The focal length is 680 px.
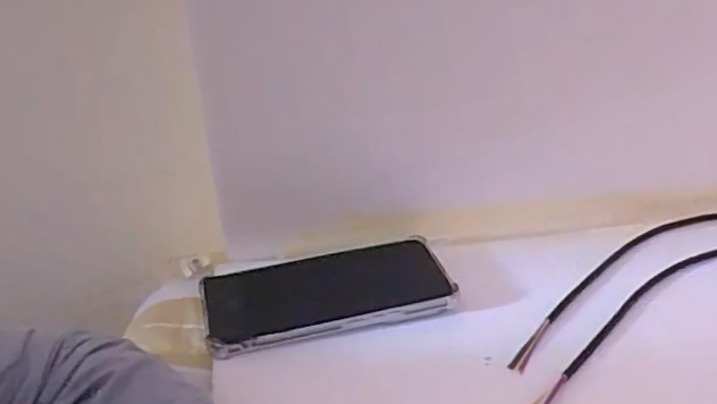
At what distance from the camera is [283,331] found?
419mm

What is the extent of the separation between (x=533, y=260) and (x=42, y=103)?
39.4 centimetres

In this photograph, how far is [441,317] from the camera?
17.33 inches

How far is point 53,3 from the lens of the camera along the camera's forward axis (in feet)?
1.530

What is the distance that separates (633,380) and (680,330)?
5.9 centimetres

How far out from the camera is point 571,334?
1.390ft

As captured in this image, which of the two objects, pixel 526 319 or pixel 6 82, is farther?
pixel 6 82

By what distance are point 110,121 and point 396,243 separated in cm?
24.0

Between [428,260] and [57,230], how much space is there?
0.335m

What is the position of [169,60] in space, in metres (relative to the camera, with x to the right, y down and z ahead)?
(-0.127, -0.095, 0.456)

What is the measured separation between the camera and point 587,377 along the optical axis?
40.0cm

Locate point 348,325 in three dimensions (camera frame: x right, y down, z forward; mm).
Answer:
(-6, 77, 427)

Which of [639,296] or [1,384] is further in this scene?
[639,296]

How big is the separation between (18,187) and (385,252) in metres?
0.326

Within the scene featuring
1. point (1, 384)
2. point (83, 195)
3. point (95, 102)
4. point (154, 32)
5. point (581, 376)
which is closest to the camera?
point (1, 384)

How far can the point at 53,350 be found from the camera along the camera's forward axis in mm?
350

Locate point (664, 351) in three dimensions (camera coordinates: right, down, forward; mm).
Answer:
(186, 91, 413)

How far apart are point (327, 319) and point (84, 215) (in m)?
0.281

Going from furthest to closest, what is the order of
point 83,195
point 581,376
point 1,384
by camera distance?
point 83,195
point 581,376
point 1,384

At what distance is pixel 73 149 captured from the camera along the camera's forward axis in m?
0.553

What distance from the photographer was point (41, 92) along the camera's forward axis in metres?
0.523

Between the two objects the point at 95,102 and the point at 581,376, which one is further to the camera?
the point at 95,102

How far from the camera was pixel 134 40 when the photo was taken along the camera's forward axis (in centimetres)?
45.9
